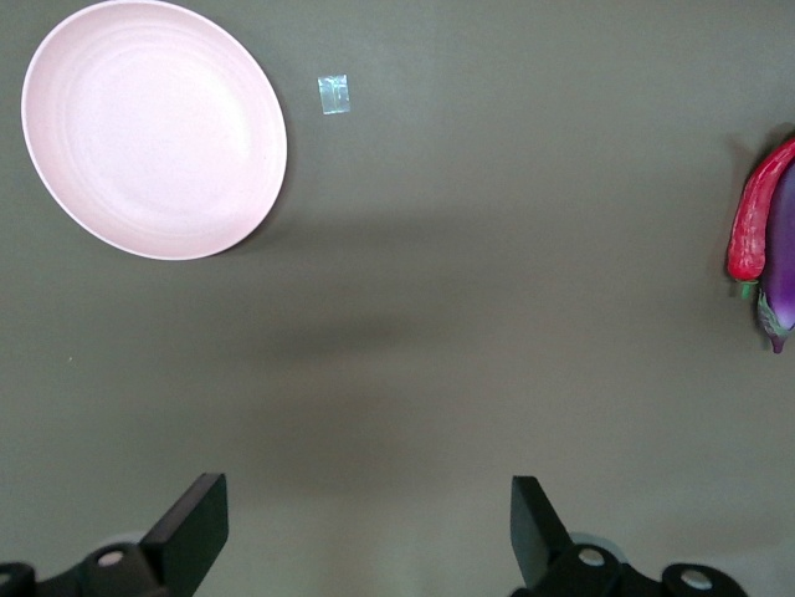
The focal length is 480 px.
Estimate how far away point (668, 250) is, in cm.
50.7
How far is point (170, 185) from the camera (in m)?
0.42
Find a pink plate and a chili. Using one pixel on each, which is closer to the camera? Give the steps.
Pink plate: at (157, 124), depth ≈ 39.9 cm
Chili: at (757, 218), depth ≈ 48.8 cm
Compare the depths: 39.9 < 48.8
Closer to the camera: pink plate
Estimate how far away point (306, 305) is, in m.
0.47
